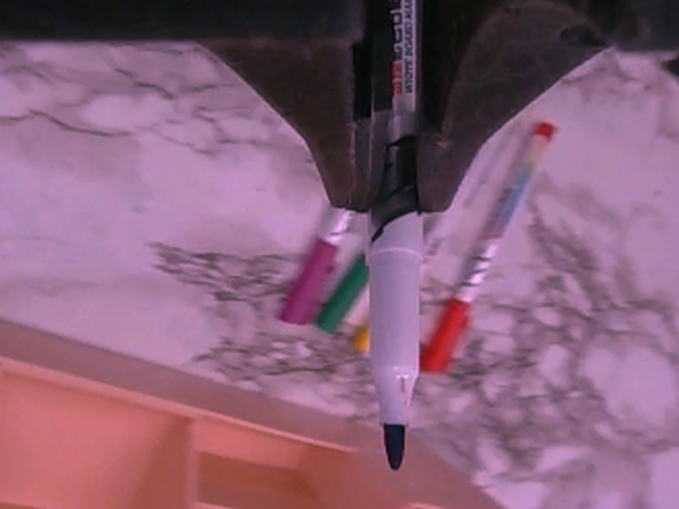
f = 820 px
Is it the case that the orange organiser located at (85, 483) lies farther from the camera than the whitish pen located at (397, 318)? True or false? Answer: true
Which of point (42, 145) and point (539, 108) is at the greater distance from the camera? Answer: point (539, 108)
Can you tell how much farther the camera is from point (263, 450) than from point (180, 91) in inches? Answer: 2 inches
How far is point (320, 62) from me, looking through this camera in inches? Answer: 3 inches
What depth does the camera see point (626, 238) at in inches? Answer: 19 inches
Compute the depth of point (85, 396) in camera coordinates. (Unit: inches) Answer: 12 inches
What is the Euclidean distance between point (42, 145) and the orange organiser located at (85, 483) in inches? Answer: 5 inches
